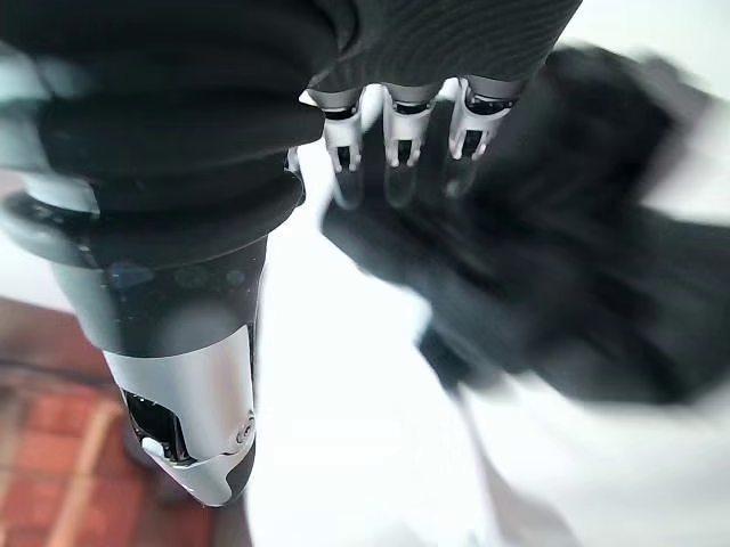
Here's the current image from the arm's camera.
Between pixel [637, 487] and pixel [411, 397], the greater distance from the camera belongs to pixel [411, 397].
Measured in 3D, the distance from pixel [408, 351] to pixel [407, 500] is 6 in.
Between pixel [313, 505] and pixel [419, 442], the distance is 9 in.
